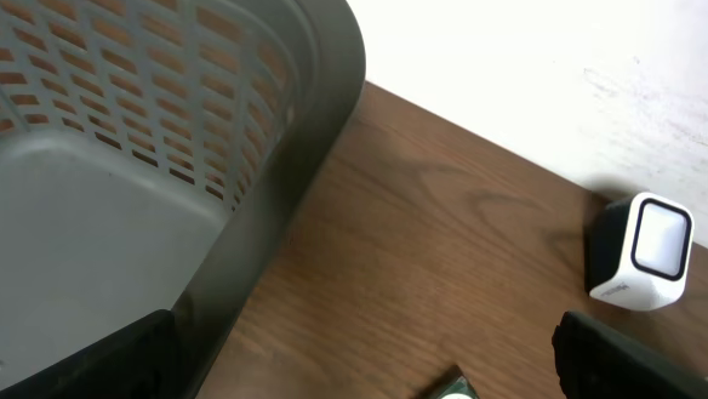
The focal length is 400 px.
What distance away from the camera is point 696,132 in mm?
416

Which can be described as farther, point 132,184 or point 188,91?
point 132,184

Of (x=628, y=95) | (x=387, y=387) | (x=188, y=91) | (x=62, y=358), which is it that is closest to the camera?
(x=188, y=91)

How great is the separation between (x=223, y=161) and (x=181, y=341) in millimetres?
228

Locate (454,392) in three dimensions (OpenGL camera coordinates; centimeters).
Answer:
(9.3, -18.0, -36.5)

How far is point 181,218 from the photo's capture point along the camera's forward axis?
380mm

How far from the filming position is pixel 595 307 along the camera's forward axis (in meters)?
0.47

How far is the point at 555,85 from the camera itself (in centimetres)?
43.0

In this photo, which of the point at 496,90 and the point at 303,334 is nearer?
the point at 303,334

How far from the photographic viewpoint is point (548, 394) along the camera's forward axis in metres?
0.41

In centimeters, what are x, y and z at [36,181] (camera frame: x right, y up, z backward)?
(-28.9, 1.7, -36.0)

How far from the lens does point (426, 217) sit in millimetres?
462

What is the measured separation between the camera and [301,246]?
41.1cm

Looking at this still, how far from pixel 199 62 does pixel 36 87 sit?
0.613 feet

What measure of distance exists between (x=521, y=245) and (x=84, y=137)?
0.48m

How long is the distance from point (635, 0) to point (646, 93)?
11.1 cm

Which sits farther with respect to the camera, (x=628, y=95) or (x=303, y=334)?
(x=628, y=95)

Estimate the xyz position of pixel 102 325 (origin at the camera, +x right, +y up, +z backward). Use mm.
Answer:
(-211, -106, -333)

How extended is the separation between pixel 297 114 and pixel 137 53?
0.521 feet

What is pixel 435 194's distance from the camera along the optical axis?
478mm

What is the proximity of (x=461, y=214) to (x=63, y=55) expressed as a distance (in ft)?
1.33

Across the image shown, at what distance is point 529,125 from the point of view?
491mm

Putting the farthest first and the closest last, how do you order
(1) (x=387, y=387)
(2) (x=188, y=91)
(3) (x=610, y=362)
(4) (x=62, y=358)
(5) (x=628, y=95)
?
(5) (x=628, y=95) → (1) (x=387, y=387) → (4) (x=62, y=358) → (2) (x=188, y=91) → (3) (x=610, y=362)
